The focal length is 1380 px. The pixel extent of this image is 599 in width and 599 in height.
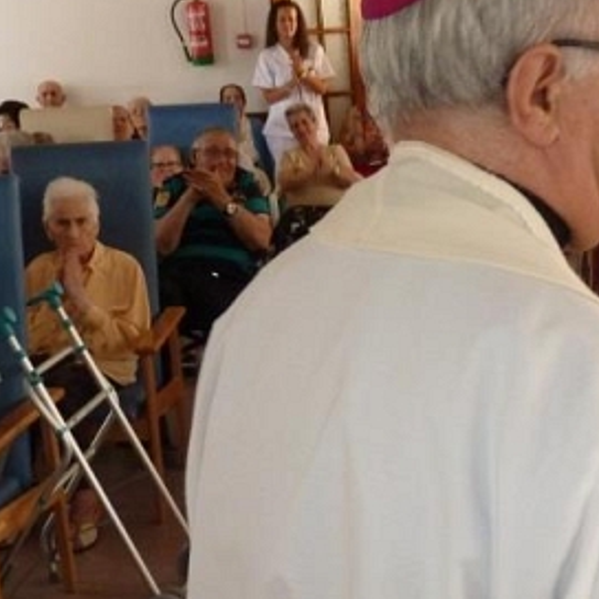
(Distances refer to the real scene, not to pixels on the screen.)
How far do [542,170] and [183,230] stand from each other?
426 cm

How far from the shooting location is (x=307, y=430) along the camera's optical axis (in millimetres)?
855

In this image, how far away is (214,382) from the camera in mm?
1010

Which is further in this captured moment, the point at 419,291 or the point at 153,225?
the point at 153,225

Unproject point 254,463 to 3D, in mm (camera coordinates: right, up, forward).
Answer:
(-30, -108, 909)

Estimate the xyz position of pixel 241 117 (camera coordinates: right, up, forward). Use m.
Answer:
(-0.26, 0.82, 6.37)

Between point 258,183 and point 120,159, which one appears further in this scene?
point 258,183

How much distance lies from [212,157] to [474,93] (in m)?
4.53

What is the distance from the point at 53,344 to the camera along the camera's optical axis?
155 inches

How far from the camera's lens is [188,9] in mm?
10037

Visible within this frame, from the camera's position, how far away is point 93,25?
33.9ft

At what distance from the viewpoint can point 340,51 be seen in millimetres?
10178

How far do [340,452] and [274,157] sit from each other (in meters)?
6.71

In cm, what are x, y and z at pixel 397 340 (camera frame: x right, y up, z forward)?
(6, -2, 82)

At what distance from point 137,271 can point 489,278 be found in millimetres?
3263

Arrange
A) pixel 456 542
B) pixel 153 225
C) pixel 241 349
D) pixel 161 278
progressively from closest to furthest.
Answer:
pixel 456 542 → pixel 241 349 → pixel 153 225 → pixel 161 278

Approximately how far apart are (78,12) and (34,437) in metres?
6.90

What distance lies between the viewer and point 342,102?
33.4 feet

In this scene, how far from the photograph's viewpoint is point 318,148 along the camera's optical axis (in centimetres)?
586

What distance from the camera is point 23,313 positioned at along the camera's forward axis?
340cm

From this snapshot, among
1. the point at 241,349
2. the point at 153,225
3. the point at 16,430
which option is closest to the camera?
the point at 241,349

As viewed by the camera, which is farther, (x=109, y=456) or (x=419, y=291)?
(x=109, y=456)

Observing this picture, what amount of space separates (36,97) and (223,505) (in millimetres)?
9798
